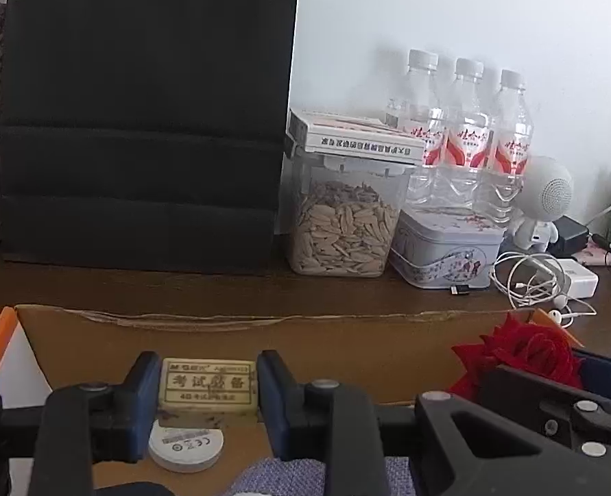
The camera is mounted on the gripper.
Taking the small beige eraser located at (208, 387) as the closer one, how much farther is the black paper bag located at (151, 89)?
0.264 metres
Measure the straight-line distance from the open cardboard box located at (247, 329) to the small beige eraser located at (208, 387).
0.132 metres
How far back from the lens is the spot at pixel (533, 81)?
0.596 metres
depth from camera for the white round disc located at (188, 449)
0.249 metres
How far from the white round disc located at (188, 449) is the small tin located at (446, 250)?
0.333 metres
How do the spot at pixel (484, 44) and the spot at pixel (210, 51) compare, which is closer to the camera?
The spot at pixel (210, 51)
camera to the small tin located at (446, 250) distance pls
0.495 metres
